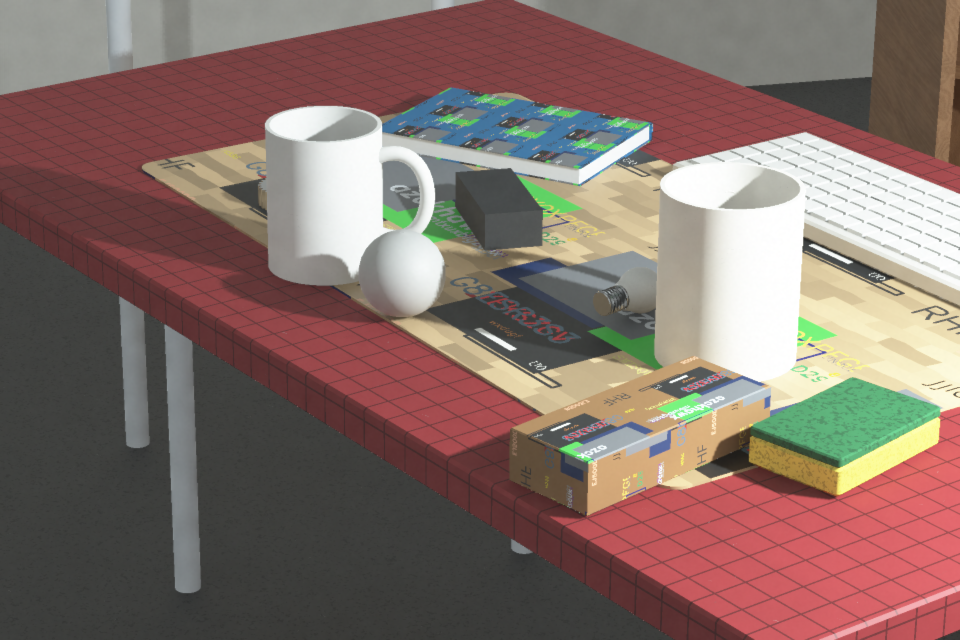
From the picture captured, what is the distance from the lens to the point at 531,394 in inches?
65.21

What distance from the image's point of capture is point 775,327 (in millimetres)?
1668

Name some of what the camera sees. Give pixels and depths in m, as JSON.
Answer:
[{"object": "box", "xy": [637, 434], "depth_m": 1.525}, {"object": "block", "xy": [498, 209], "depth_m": 1.880}]

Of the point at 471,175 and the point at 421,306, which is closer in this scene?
the point at 421,306

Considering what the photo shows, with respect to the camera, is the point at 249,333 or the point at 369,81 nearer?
the point at 249,333

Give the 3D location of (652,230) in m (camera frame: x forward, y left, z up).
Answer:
(1.920, -0.122, 0.063)

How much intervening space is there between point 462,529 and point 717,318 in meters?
1.464

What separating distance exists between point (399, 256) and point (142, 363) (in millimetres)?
1557

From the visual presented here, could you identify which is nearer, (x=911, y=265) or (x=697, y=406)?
(x=697, y=406)

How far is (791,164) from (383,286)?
1.332 feet

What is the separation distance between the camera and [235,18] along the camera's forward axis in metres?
4.359

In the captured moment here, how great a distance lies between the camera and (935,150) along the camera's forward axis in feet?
8.771

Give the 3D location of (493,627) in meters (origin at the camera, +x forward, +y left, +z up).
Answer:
(2.882, -0.014, -0.326)

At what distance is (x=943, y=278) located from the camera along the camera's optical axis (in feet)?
5.908

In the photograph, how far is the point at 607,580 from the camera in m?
1.472

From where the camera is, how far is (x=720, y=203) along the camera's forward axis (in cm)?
171.9

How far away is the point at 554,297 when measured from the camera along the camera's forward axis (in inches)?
70.95

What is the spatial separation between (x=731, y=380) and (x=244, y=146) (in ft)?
2.002
